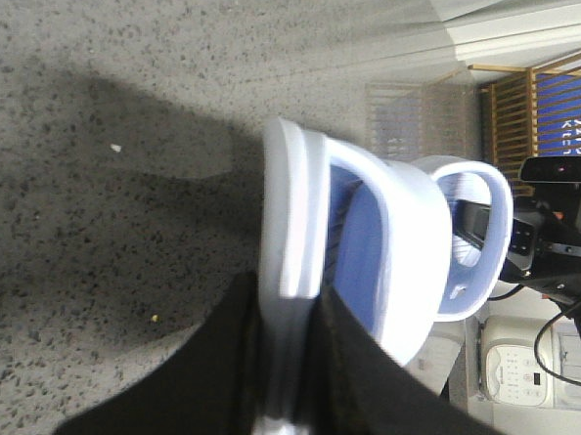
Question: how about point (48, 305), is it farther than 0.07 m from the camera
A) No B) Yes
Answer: B)

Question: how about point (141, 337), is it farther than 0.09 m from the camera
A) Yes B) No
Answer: A)

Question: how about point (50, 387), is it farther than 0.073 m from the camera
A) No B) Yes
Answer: B)

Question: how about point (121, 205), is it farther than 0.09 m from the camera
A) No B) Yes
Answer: B)

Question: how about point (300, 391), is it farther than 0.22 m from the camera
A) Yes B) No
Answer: B)

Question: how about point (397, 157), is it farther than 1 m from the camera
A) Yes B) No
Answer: B)

